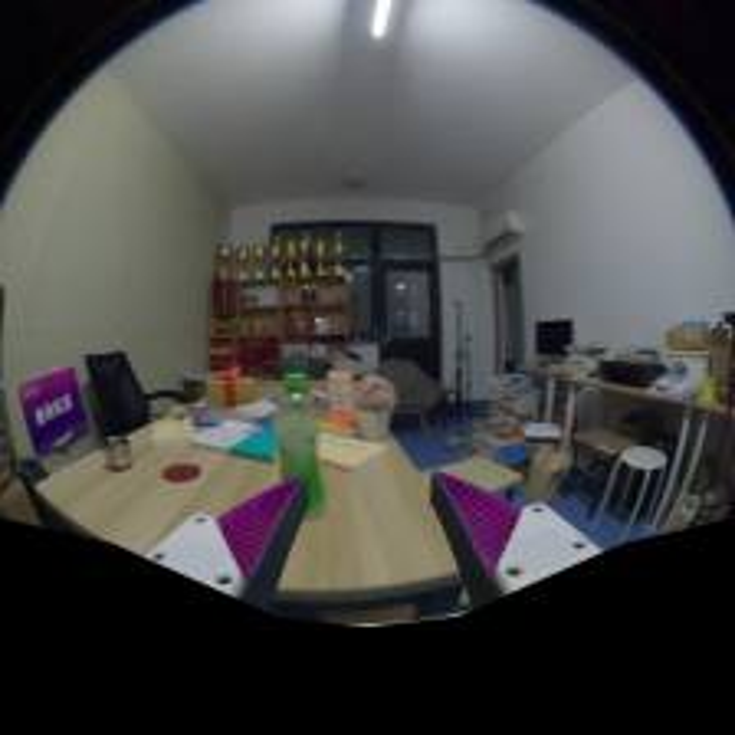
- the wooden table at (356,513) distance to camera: 0.380 m.
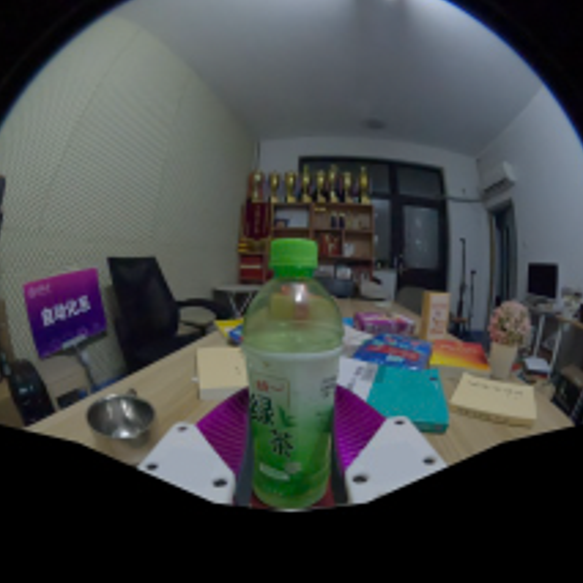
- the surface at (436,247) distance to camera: 3.127 m.
